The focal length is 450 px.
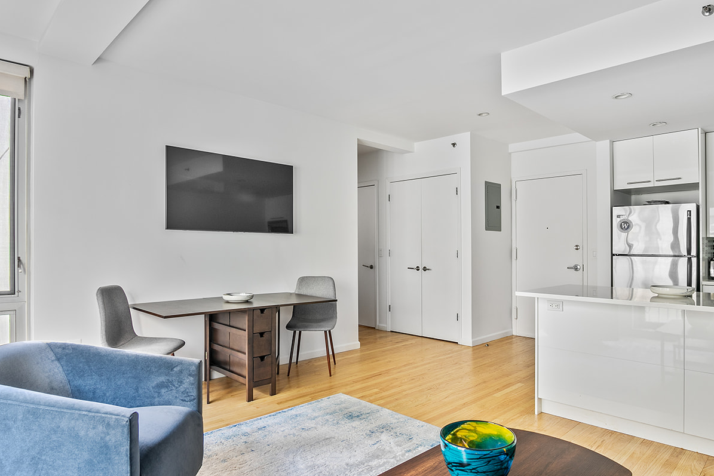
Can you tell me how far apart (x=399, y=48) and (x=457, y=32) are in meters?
0.44

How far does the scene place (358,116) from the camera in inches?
189

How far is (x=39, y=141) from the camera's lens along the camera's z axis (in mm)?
3271

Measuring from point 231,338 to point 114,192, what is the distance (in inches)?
55.7

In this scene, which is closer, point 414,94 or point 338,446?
point 338,446

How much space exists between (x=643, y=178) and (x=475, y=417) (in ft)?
10.5

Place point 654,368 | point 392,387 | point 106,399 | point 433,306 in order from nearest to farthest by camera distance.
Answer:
point 106,399
point 654,368
point 392,387
point 433,306

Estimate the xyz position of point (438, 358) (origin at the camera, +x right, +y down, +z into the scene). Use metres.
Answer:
(0.87, 1.26, 4.65)

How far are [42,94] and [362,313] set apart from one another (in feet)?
15.1

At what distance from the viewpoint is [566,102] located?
3312 mm

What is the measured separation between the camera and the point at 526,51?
3.00 meters

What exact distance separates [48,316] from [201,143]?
1.73 m

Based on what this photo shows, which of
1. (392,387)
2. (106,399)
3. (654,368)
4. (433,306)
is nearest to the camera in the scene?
(106,399)

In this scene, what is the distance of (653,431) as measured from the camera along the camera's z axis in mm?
2563

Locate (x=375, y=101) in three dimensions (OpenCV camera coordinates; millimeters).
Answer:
(190, -1282, 4251)

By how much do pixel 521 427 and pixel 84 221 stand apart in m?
3.36

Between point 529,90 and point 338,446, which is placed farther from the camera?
point 529,90

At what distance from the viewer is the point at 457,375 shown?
3981 mm

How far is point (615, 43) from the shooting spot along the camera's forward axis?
2574 millimetres

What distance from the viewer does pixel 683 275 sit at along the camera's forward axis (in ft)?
13.3

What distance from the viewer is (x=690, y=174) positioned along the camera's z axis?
13.4 ft

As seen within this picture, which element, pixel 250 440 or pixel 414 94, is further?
pixel 414 94

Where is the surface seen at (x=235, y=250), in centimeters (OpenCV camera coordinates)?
(-109, 12, 420)
